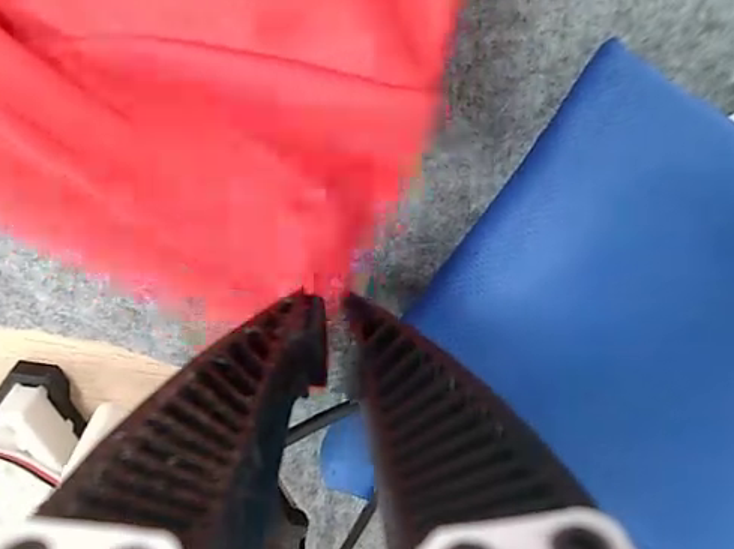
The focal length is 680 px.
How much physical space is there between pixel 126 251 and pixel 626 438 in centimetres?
14.9

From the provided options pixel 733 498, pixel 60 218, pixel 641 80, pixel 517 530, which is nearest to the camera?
pixel 517 530

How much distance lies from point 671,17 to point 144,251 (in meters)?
0.149

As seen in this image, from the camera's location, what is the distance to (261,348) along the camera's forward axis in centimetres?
11.9

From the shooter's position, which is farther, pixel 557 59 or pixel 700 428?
pixel 700 428

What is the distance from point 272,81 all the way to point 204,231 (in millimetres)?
44

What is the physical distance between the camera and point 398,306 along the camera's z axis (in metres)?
0.205

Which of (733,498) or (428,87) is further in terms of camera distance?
(733,498)

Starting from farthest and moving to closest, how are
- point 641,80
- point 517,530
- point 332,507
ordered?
point 332,507
point 641,80
point 517,530

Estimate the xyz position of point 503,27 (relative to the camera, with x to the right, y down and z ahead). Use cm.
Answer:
(3.4, -6.1, 16.7)

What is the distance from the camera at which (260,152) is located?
0.551 ft

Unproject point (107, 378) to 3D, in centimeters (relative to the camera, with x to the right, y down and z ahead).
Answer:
(-8.5, 3.4, 22.3)

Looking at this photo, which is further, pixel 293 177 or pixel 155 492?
pixel 293 177

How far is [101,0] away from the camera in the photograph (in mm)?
158

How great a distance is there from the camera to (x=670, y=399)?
19.2cm

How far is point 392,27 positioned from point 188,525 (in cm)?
11.7

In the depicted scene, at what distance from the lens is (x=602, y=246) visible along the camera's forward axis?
0.174m

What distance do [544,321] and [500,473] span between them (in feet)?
0.320

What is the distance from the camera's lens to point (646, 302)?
180mm

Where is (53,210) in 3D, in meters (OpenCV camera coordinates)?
(-0.086, -0.017, 0.183)

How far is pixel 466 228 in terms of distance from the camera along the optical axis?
19.3cm

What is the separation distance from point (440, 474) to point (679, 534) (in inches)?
6.08

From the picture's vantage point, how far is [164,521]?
83 mm
